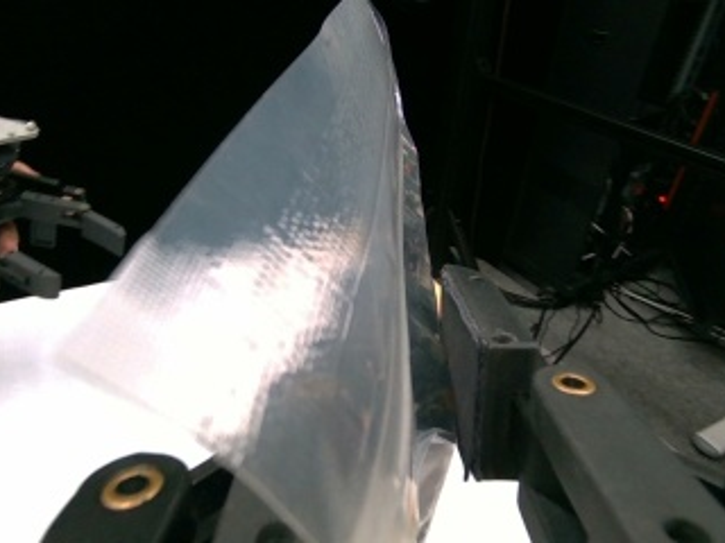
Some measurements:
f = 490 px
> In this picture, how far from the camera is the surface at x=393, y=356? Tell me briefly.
Roughly 89 mm.
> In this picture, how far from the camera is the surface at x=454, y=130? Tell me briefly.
Roughly 1526 mm.
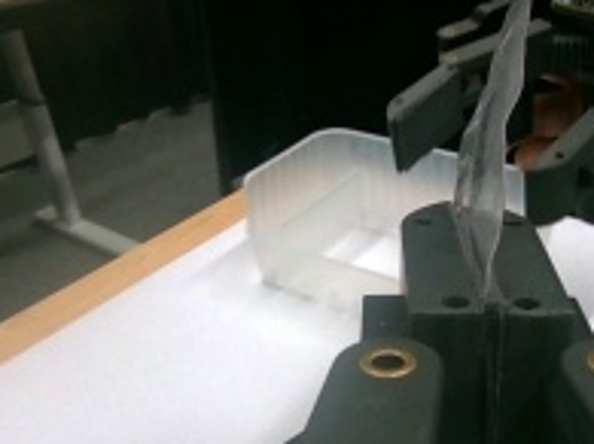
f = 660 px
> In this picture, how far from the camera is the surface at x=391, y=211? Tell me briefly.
Roughly 626 mm.
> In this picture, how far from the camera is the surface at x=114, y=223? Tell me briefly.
Roughly 2117 mm.
